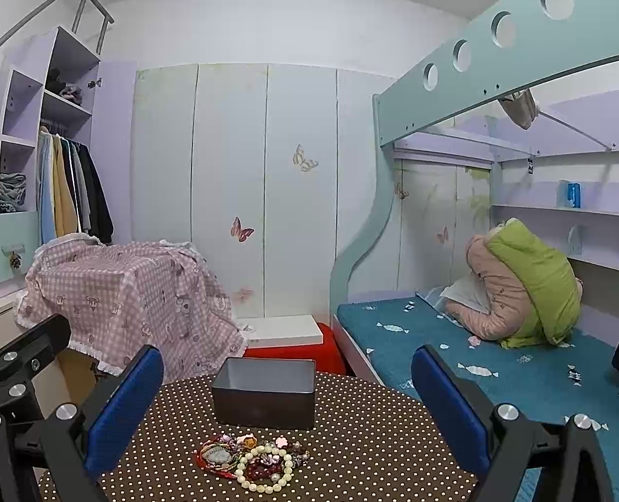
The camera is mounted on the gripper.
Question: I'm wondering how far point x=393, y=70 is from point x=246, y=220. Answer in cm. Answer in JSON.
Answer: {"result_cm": 132}

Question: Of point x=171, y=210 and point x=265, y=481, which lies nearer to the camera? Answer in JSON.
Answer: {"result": "point x=265, y=481"}

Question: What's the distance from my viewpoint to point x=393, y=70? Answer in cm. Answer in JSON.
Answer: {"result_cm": 166}

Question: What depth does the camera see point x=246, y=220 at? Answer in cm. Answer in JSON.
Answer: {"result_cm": 162}

